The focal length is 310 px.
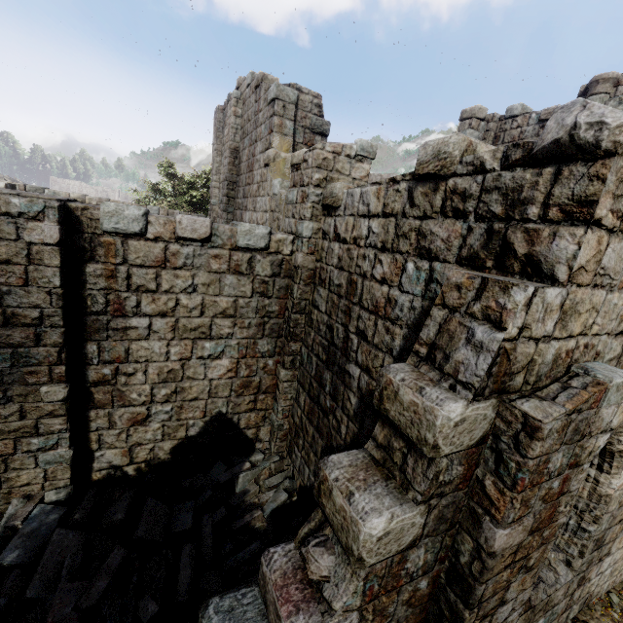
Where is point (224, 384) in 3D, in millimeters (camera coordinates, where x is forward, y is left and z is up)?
(6996, 1957, -1629)

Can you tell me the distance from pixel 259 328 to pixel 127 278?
8.93ft

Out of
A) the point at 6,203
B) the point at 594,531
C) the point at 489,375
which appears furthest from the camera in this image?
the point at 594,531

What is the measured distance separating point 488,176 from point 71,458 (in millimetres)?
7815

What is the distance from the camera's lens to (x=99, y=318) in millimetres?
5582

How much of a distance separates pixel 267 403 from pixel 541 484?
19.3ft

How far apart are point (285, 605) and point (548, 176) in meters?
4.22

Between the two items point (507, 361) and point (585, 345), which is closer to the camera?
point (507, 361)

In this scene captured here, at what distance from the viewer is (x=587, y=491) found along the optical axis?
17.3 ft

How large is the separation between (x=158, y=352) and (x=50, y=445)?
7.61 ft

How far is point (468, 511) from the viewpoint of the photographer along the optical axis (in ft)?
9.37

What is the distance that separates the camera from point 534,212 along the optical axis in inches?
107

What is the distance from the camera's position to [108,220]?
5.17 metres

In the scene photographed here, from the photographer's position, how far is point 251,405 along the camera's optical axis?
7473 millimetres

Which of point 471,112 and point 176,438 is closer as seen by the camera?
point 176,438

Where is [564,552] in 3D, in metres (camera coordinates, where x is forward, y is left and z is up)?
(5.56, -4.51, -4.30)

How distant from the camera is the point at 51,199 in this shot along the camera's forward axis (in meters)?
4.57

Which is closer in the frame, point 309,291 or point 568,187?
point 568,187

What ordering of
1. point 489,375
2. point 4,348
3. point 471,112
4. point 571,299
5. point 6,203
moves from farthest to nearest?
point 471,112 → point 4,348 → point 6,203 → point 571,299 → point 489,375

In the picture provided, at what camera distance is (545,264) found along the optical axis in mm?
2641

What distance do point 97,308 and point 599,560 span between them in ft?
34.3

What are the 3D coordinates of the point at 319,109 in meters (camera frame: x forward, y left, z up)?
(10.21, -0.27, 6.62)

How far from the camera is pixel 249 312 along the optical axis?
22.1ft
